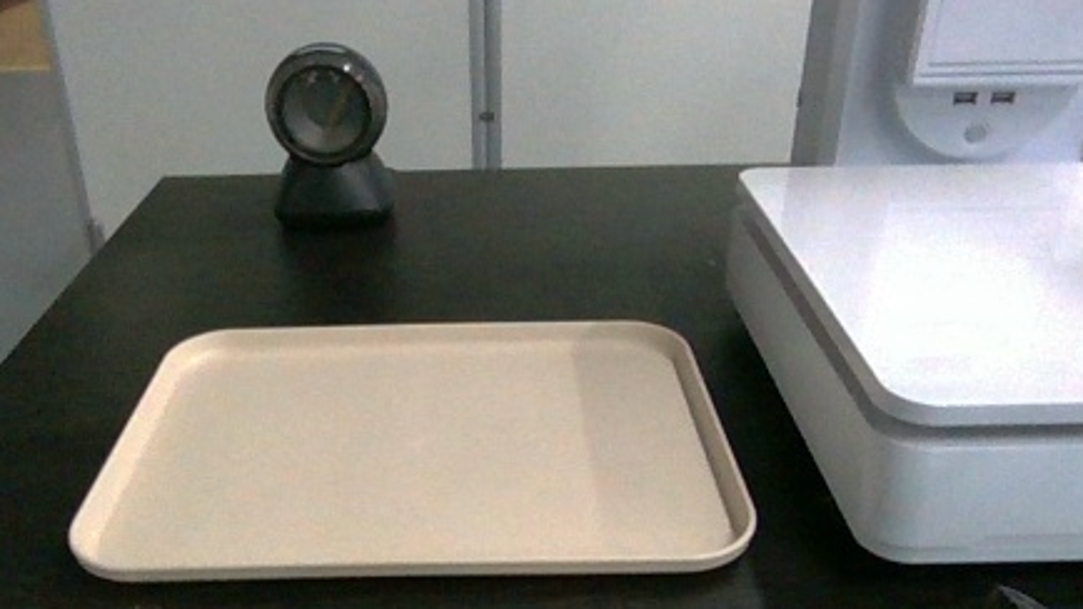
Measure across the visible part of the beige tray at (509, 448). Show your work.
Actual size: about 30.2 cm
Edges: (111, 456), (728, 445)
Apparent size = sqrt((728 - 111)^2 + (456 - 445)^2) = 617 px
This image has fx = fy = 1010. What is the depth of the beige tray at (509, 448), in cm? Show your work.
Depth = focal length * actual size / apparent size = 1010 * 30.2 / 617 = 49.4 cm
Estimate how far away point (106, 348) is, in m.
0.62
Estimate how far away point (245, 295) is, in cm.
68.0
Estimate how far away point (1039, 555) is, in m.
0.39
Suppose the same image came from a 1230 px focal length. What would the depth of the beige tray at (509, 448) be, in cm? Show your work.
Depth = focal length * actual size / apparent size = 1230 * 30.2 / 617 = 60.2 cm
